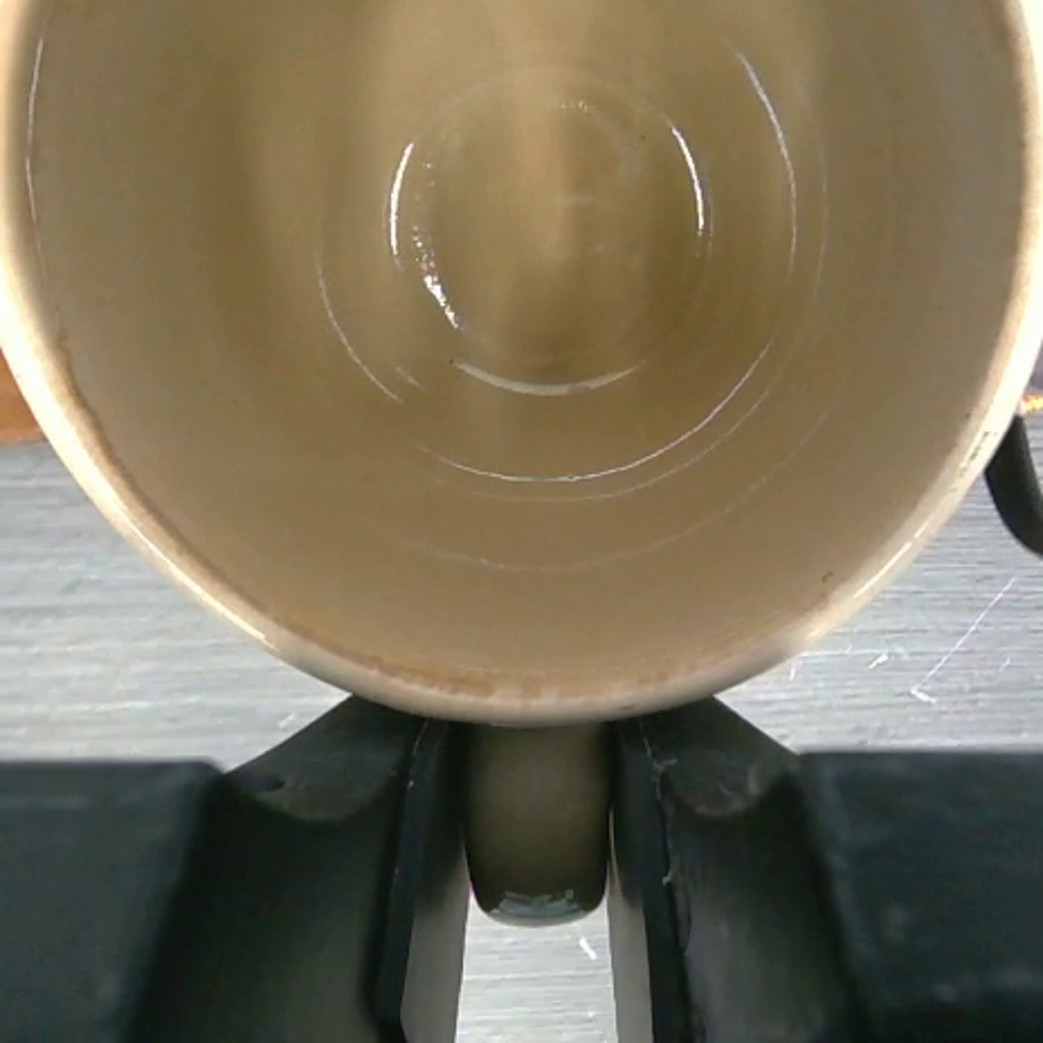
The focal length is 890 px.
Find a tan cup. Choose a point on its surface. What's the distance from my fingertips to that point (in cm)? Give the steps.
Where the fingertips would meet: at (537, 619), depth ≈ 14.9 cm
Tan cup: at (533, 333), depth ≈ 13.9 cm
Forward = object depth - fingertip depth = 13.9 - 14.9 = -1.0 cm
Right of the fingertips ≈ 0.0 cm
Down from the fingertips ≈ -4.6 cm
Total distance = sqrt(forward^2 + right^2 + down^2) = sqrt((-1.0)^2 + 0.0^2 + (-4.6)^2) = 4.7 cm
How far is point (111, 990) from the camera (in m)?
0.033
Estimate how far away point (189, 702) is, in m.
0.243
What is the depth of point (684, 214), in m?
0.132
